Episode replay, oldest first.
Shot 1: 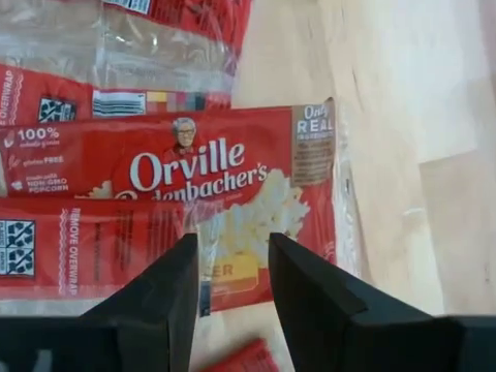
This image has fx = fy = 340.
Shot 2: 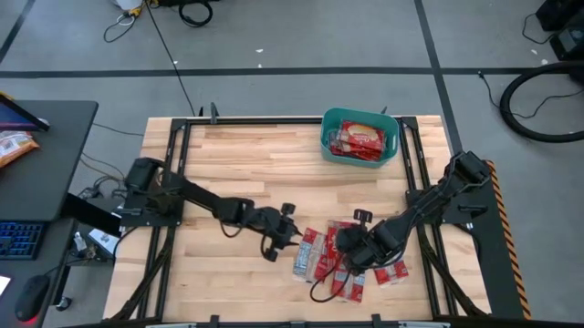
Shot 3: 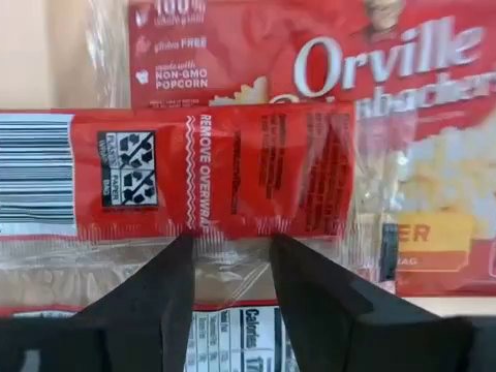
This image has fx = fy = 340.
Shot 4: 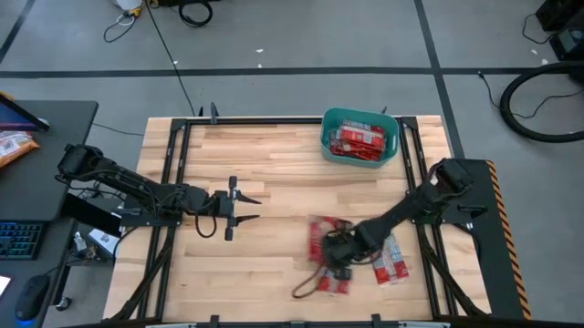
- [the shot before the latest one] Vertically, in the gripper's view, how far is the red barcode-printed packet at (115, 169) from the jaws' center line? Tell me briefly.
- 2.6 cm up relative to the gripper axis.
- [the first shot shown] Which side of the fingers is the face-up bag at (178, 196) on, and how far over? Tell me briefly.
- Close to 2.4 cm to the left.
